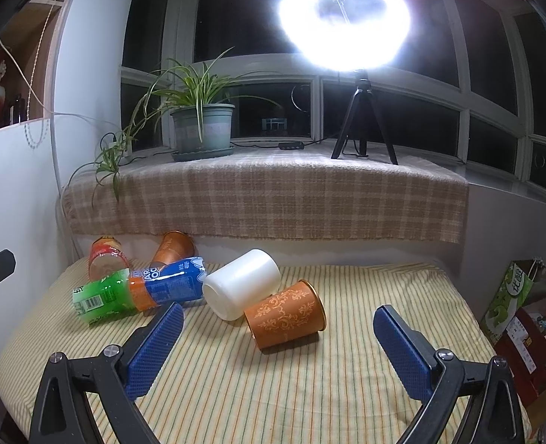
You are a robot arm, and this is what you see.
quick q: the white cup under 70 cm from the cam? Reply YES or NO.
YES
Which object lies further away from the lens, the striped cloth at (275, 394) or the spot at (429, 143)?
The spot at (429, 143)
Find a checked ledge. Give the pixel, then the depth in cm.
(267, 197), 38.9 cm
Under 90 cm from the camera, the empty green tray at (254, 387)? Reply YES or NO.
Not in this picture
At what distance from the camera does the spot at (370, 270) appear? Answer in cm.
40.7 cm
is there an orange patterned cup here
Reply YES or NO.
YES
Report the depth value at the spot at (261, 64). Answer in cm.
93.7 cm
